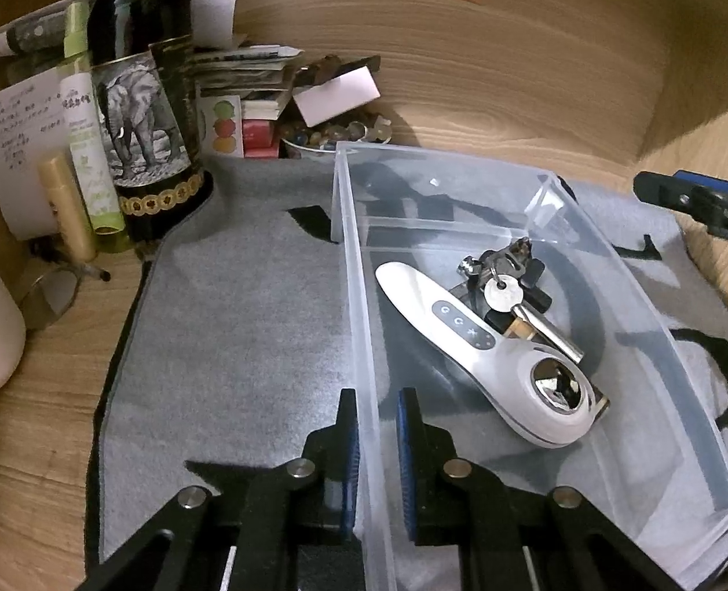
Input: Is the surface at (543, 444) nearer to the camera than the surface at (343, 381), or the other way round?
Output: It's the surface at (543, 444).
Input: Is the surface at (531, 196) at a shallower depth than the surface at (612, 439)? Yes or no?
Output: no
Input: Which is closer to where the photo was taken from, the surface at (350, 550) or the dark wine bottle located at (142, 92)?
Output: The surface at (350, 550).
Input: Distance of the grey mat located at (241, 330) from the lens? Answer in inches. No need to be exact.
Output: Looks like 8 inches.
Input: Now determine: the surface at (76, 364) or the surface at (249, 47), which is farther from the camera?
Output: The surface at (249, 47), I'd say.
